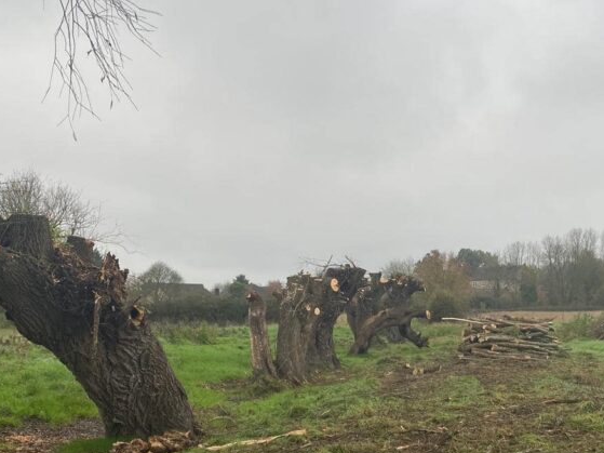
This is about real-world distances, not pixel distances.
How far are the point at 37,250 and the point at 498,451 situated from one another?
6.52m

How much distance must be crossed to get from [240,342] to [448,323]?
11725 millimetres

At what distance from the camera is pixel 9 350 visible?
62.3 ft

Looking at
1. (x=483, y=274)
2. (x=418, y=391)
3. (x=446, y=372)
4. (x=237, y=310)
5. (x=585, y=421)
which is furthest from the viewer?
(x=483, y=274)

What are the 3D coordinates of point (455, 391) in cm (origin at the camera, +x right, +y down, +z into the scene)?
(317, 342, 1225)

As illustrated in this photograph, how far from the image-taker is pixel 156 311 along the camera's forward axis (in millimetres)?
33747

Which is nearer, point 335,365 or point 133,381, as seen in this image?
point 133,381

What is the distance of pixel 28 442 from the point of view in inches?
380

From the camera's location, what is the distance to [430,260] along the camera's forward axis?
41094mm

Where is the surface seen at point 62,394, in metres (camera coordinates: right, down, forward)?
(-4.85, 3.47, 13.04)

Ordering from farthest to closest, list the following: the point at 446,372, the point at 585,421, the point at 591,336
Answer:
the point at 591,336, the point at 446,372, the point at 585,421

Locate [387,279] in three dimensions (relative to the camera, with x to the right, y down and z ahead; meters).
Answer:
(3.40, 2.12, 24.15)

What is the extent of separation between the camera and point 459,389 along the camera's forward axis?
12.6 m

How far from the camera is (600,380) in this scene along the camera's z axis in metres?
13.2

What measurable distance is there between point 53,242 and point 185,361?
10.5m

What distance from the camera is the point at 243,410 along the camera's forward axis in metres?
12.3

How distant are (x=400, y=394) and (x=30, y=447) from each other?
6.69 meters

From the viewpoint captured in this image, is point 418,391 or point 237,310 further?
point 237,310

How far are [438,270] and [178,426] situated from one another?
32633 mm

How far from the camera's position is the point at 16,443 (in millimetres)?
9423

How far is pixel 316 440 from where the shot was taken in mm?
8121

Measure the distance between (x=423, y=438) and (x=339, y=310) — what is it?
11911 millimetres
